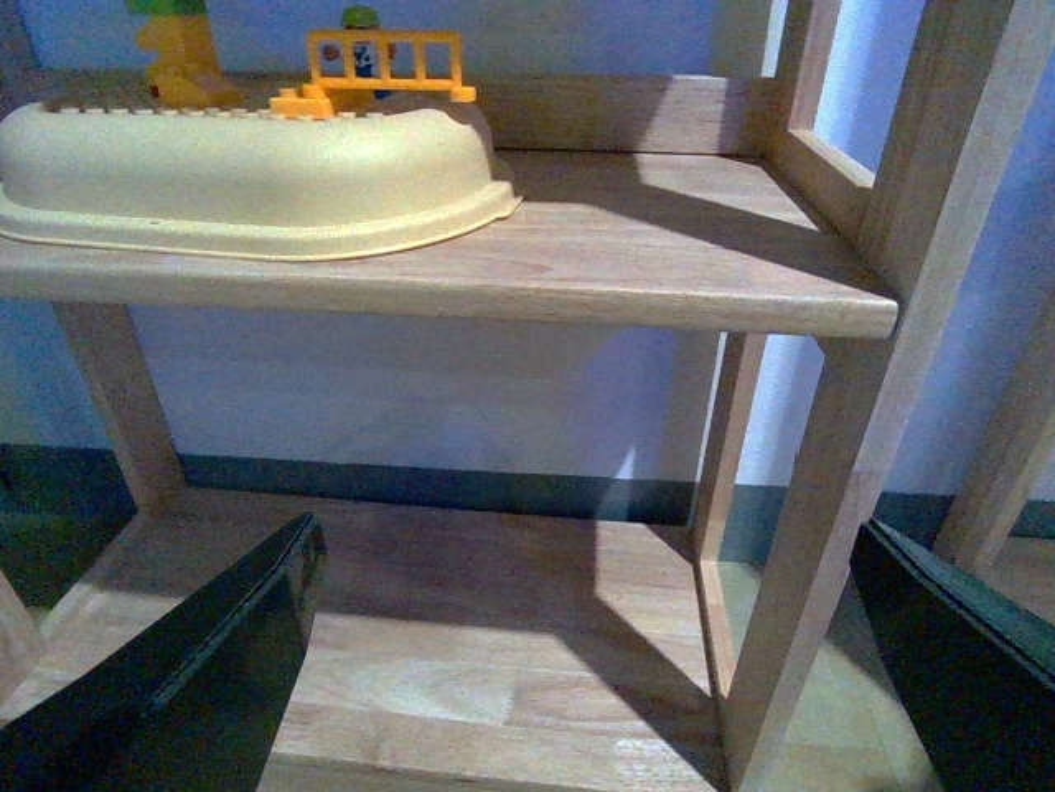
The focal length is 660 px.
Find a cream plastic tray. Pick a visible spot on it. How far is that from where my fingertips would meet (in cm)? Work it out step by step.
Where the fingertips would meet: pixel (584, 544), depth: about 10.2 cm
Cream plastic tray: pixel (248, 167), depth: about 28.3 cm
Forward = object depth - fingertip depth = 28.3 - 10.2 = 18.1 cm
Right of the fingertips: about -12.9 cm
Down from the fingertips: about -12.4 cm
Total distance = sqrt(forward^2 + right^2 + down^2) = sqrt(18.1^2 + (-12.9)^2 + (-12.4)^2) = 25.5 cm
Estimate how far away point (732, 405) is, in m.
0.592
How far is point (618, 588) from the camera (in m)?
0.658
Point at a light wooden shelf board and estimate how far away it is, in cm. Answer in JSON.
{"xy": [660, 266], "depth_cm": 29.3}
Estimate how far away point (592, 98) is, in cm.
48.2
